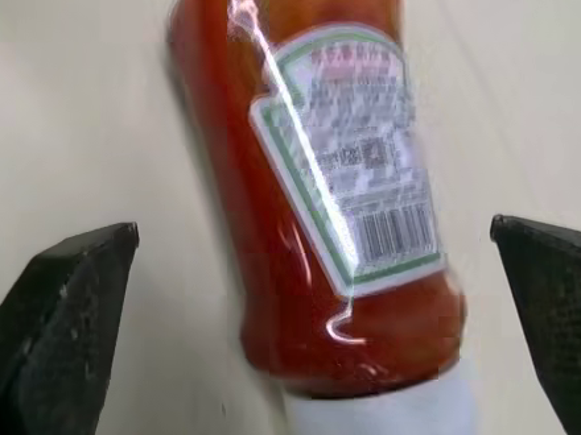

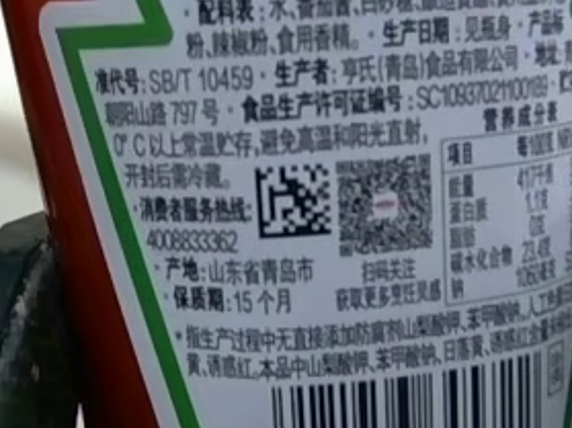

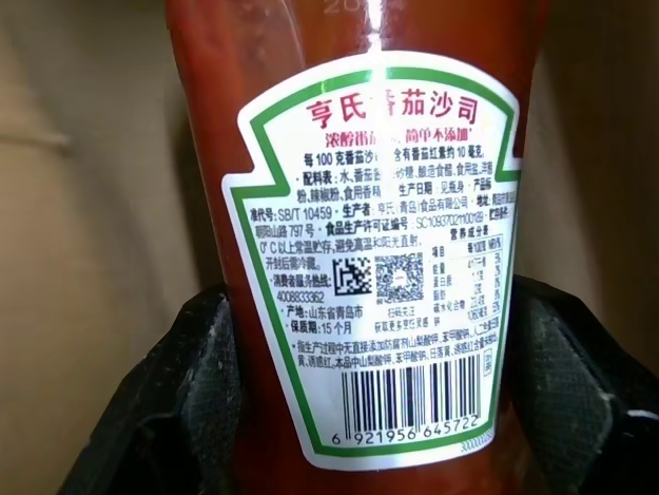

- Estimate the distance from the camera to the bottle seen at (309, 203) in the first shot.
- Approximately 4.8 inches.
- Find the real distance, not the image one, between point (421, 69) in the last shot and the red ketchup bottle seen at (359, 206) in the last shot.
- Approximately 0.9 inches.
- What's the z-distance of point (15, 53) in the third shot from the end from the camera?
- Approximately 5.1 inches.
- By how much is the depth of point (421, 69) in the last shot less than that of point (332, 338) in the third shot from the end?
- 2.3 inches.
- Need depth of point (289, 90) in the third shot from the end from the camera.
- Approximately 4.9 inches.
